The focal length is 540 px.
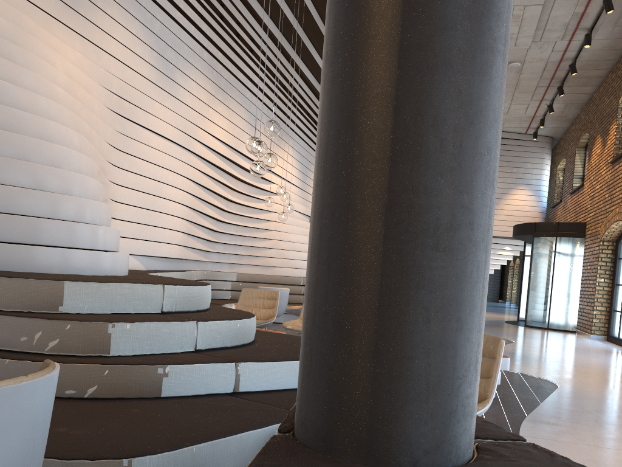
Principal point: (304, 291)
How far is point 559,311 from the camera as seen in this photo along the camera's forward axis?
1363 cm

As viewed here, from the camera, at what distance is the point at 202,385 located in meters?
2.70

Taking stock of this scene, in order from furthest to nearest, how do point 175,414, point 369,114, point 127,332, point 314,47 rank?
point 314,47 → point 127,332 → point 175,414 → point 369,114

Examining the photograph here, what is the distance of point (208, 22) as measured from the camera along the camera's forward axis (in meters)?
7.34

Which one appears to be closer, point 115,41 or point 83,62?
point 83,62

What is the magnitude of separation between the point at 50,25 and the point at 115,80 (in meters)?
0.92

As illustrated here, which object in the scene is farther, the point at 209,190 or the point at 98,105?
the point at 209,190

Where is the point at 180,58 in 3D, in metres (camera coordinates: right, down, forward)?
(-1.54, -2.90, 6.67)

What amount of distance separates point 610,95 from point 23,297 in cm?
1334

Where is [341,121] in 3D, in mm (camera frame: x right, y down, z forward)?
(69, -317, 1003)

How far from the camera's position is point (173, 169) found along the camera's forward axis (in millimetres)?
6723

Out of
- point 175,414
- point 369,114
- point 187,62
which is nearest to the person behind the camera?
point 369,114

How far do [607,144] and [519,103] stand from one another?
357 centimetres

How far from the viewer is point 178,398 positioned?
2644 mm

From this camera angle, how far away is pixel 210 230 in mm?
9130

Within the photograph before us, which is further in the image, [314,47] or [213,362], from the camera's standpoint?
[314,47]

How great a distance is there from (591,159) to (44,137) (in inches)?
531

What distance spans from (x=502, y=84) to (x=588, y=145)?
15071mm

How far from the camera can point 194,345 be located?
296 cm

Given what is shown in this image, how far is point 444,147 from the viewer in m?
0.94

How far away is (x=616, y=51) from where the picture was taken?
1131 centimetres

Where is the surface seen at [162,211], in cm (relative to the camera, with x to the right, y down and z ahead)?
(-174, -97, 655)

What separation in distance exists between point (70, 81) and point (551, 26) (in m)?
9.60
